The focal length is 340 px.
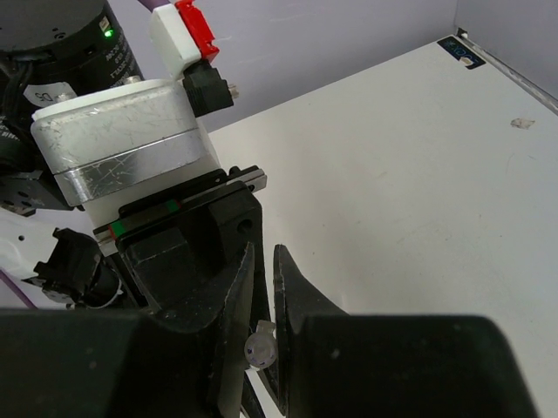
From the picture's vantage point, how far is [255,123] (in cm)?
63.5

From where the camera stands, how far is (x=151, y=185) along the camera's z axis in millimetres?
141

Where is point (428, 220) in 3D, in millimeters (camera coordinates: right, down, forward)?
(201, 9, 459)

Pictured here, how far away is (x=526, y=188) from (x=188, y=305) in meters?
0.507

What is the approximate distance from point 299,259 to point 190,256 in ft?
1.142

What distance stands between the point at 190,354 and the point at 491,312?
43.2cm

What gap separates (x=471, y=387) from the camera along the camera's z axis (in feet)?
0.100

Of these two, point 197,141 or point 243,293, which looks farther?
point 197,141

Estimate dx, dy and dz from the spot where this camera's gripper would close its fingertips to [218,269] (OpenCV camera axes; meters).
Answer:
(-0.022, 0.009, 0.008)

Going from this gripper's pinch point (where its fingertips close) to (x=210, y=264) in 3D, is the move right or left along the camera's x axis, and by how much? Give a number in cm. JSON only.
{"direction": "left", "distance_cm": 2.5}

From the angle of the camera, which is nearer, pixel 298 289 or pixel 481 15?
pixel 298 289

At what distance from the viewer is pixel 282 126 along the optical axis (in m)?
0.613

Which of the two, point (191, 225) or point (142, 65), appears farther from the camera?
point (142, 65)

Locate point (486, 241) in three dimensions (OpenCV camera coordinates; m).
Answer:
(0.260, 0.035, 0.426)

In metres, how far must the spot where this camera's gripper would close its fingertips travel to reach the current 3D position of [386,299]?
0.318

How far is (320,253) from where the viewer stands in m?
0.473

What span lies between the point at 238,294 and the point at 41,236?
0.420 metres

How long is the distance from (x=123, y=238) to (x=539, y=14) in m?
0.705

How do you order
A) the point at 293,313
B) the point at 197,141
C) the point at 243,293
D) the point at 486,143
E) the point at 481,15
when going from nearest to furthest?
the point at 293,313, the point at 243,293, the point at 197,141, the point at 486,143, the point at 481,15

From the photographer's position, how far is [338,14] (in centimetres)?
63.7

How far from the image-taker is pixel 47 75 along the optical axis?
0.505 feet

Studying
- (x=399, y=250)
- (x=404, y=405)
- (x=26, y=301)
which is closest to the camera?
(x=404, y=405)

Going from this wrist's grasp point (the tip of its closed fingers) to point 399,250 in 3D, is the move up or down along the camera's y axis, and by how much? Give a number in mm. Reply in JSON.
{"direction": "down", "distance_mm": 31}

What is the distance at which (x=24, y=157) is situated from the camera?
184 millimetres

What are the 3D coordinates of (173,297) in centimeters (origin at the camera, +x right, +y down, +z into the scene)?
(-4.3, 3.4, 14.1)

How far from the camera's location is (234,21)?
591 mm
